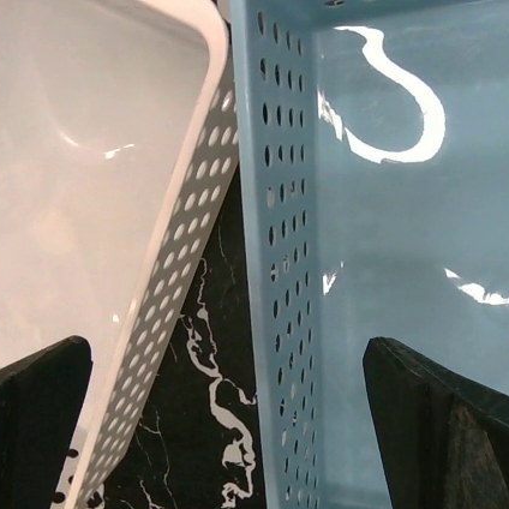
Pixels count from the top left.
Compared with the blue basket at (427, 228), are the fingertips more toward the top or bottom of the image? Bottom
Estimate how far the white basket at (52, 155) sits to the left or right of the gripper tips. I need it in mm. Left 109 mm
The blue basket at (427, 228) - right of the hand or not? Yes
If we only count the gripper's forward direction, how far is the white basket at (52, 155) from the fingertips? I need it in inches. ~6 in
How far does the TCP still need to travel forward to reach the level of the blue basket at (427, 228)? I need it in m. ~0.08 m
